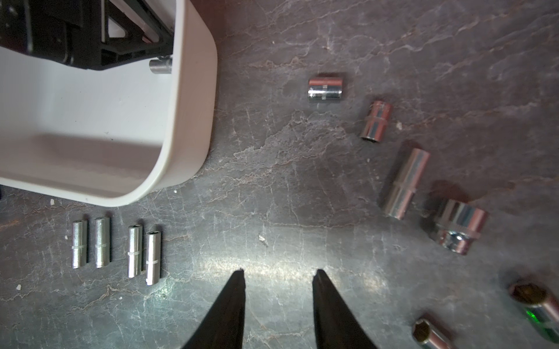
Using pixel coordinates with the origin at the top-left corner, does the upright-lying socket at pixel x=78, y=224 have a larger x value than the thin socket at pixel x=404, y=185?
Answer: No.
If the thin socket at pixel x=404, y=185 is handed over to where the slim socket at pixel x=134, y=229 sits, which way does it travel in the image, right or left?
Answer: Left.
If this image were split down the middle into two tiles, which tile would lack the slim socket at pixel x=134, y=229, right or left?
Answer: Right.
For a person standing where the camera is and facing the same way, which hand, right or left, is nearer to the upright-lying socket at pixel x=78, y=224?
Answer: Left.
